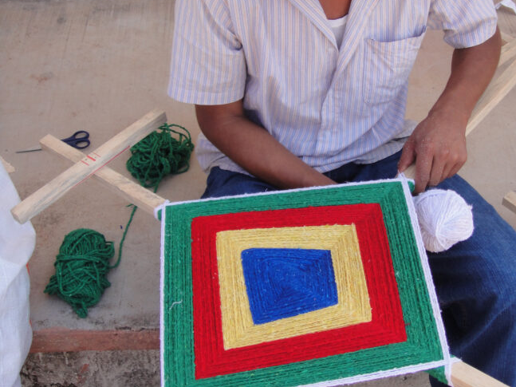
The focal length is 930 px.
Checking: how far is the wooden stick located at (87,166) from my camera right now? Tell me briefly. I'd say 1.39 m.
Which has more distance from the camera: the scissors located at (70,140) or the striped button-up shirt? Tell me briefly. The scissors, it's more distant.
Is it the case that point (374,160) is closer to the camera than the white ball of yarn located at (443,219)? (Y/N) N
